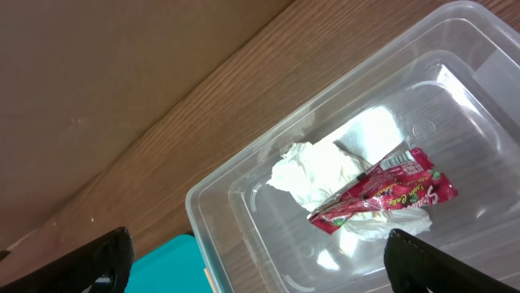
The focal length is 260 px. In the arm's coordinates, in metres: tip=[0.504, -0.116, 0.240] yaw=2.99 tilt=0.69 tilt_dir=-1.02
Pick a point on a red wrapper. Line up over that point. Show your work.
Red wrapper: pixel (403, 184)
Going straight down, the gripper lands at: (347, 193)
Gap right in the picture ≈ 0.049 m
Gap up in the picture ≈ 0.011 m
Picture right, in the arm's axes = (cos(yaw), sin(yaw)) = (cos(2.99), sin(2.99)) = (-0.989, 0.151)
Picture up, in the arm's axes = (-sin(yaw), cos(yaw)) = (-0.151, -0.989)
Move = gap right × picture right + gap up × picture up = 0.049 × (-0.989, 0.151) + 0.011 × (-0.151, -0.989) = (-0.050, -0.003) m
Target = tip + move = (0.504, -0.116) + (-0.050, -0.003) = (0.454, -0.119) m
Distance to move = √((-0.050)² + (-0.003)²) = 0.050 m
Lined up before the move (within 0.02 m)? 0.050 ≥ 0.02, so no
